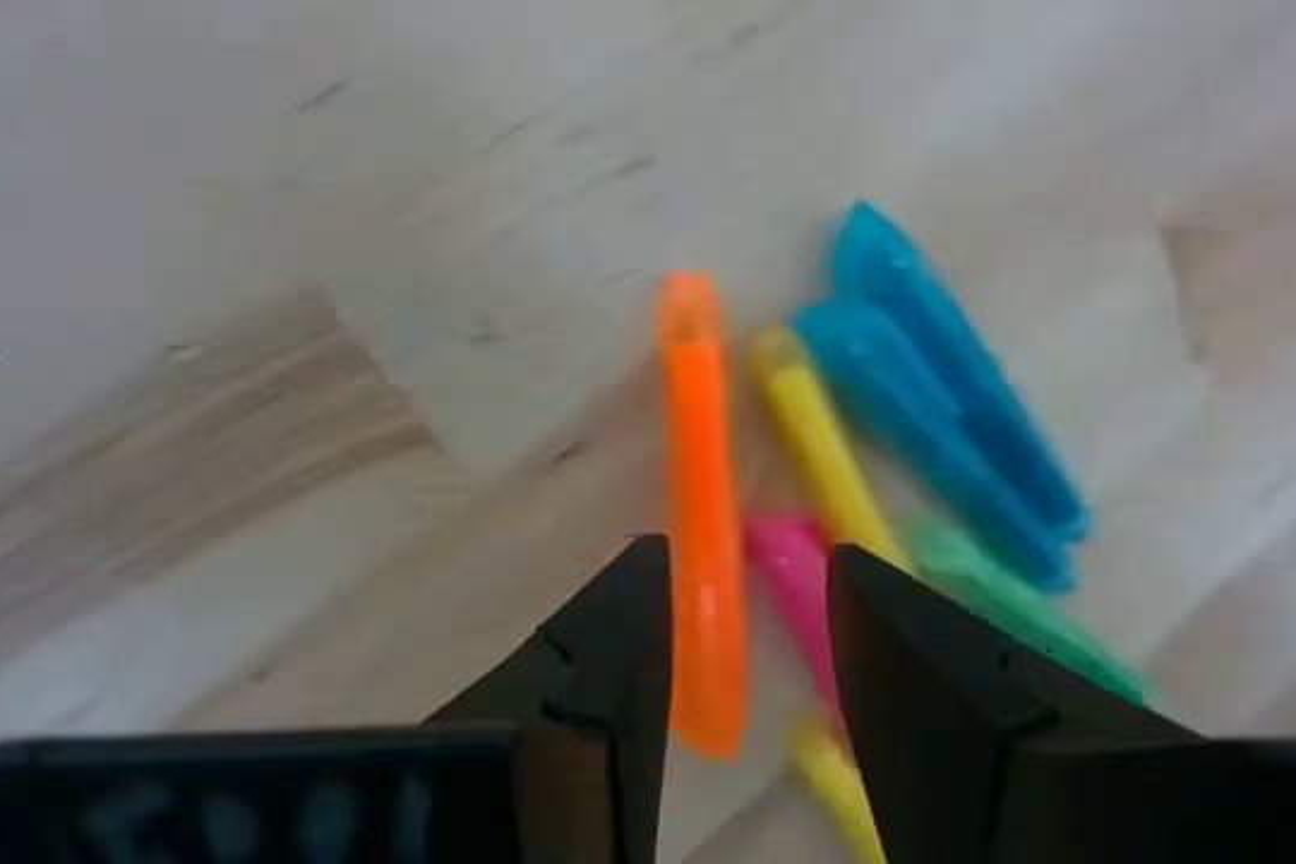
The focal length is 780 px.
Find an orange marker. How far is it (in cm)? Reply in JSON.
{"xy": [706, 517], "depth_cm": 13.6}
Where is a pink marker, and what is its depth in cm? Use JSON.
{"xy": [786, 541], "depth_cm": 14.3}
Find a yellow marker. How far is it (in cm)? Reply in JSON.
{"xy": [786, 375], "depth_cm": 13.8}
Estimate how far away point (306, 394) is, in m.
0.12
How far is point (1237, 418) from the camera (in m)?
0.18
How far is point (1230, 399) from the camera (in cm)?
18.0
